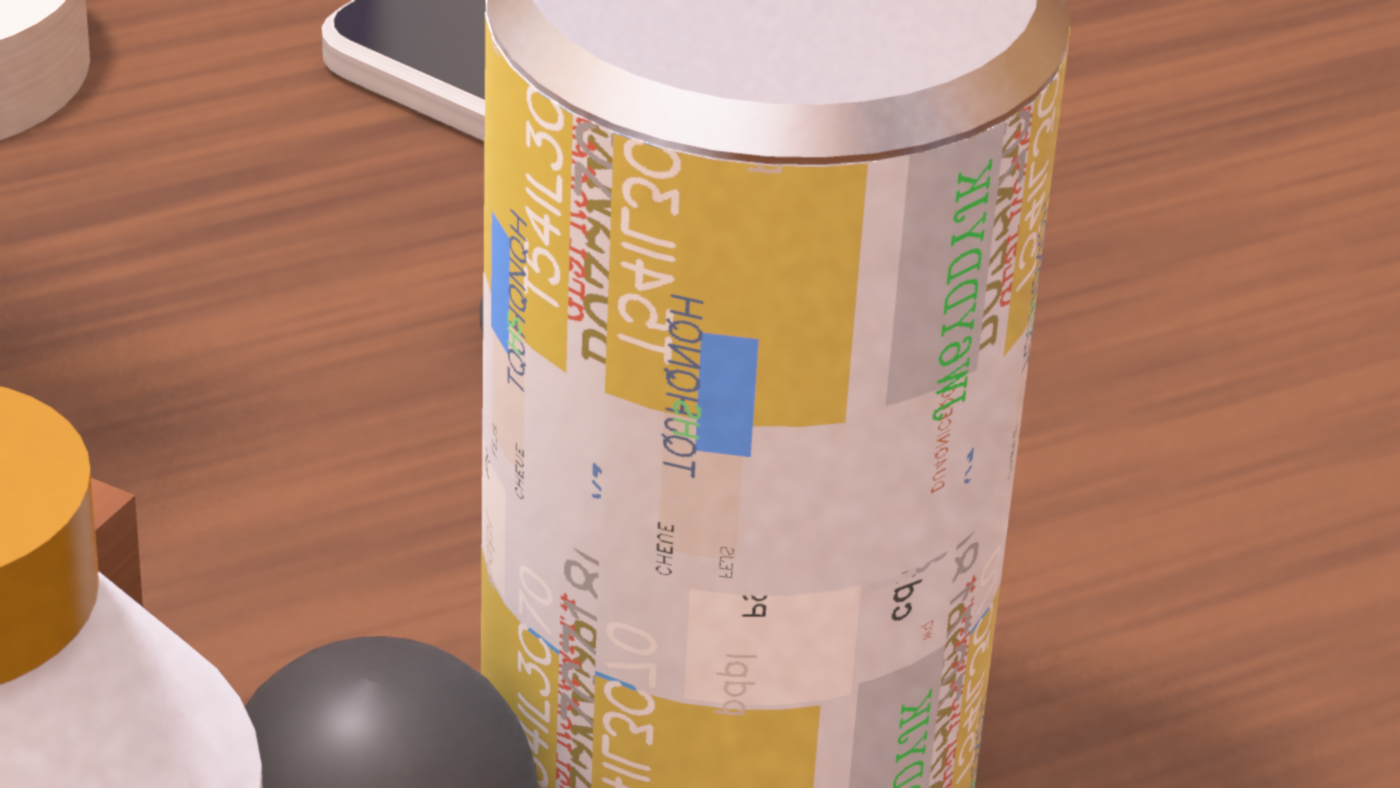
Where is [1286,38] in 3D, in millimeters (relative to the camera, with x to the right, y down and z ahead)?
(107, -65, 613)

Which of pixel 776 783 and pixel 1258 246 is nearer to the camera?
pixel 776 783

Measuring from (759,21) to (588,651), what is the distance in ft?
0.268

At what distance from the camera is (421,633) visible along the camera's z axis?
1.536 feet

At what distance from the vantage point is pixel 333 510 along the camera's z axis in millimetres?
489

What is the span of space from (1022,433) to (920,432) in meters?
0.134

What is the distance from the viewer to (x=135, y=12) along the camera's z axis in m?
0.602

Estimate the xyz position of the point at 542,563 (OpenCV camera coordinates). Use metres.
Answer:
(-0.019, 0.020, 0.399)

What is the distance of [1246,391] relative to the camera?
0.523 m

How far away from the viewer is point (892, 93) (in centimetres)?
35.5

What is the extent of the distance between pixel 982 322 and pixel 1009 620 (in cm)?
10.8

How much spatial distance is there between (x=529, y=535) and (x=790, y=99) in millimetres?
72

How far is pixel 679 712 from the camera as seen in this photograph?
1.309ft

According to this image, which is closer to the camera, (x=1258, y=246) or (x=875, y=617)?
(x=875, y=617)

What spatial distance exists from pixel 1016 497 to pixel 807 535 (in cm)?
12.2

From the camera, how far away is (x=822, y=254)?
0.359m

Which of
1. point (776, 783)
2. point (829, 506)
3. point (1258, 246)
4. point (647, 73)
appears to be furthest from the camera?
point (1258, 246)

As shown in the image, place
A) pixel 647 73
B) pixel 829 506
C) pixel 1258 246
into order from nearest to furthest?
pixel 647 73, pixel 829 506, pixel 1258 246

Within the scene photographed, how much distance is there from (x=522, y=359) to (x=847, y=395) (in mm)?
40

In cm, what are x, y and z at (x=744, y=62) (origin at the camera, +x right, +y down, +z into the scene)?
(0.5, -3.6, 35.9)

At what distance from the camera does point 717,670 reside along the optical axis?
1.294ft

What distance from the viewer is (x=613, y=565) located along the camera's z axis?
0.390m
